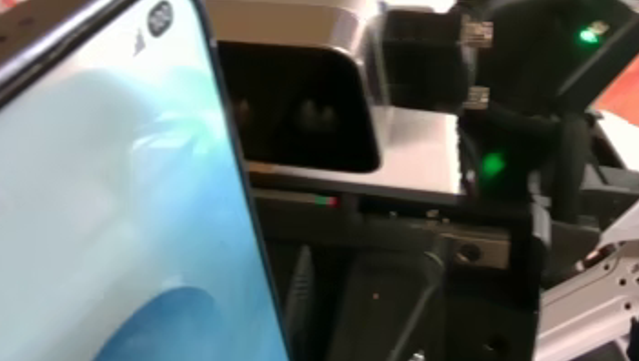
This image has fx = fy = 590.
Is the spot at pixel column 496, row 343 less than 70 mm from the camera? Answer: no
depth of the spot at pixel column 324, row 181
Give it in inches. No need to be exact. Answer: 6 in
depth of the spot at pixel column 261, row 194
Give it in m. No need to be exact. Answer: 0.16 m
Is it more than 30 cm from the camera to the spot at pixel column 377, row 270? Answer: no
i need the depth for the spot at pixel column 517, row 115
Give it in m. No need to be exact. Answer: 0.21 m
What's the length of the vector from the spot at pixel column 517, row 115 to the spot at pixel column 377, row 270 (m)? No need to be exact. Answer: 0.10 m
